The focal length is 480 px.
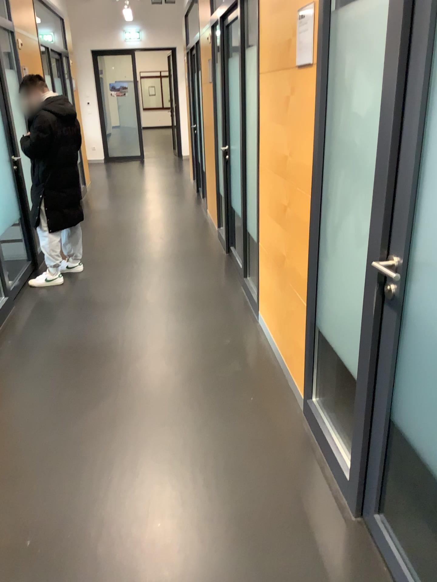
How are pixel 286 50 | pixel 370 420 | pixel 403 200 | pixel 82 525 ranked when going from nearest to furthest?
1. pixel 403 200
2. pixel 370 420
3. pixel 82 525
4. pixel 286 50

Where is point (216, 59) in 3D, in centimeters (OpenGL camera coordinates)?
(-1, 206, -442)

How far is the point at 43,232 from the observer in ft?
13.5

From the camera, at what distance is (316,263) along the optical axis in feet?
7.18

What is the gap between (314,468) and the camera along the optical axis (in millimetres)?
2039

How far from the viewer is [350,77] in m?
1.62

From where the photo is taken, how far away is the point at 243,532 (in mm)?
1747

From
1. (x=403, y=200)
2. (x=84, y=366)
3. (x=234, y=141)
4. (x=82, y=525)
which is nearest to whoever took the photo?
(x=403, y=200)

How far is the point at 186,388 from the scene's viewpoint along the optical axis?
103 inches

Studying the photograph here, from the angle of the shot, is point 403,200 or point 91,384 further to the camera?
point 91,384

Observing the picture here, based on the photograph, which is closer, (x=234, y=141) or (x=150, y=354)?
(x=150, y=354)

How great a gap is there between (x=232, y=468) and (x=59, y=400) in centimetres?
104

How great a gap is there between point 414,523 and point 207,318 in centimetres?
193

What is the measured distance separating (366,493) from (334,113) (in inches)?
54.7

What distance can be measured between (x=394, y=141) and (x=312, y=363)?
4.42 ft

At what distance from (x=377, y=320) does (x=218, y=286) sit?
252cm

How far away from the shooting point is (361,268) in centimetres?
159

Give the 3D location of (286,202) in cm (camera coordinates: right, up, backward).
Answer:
(34, 41, -238)

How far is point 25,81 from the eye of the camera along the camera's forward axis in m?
3.90

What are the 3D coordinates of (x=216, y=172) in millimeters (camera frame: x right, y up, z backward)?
(-13, 1115, -4816)

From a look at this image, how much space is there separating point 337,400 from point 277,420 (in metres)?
0.31

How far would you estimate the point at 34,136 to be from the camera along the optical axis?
12.6 ft

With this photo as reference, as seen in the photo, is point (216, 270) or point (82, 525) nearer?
point (82, 525)
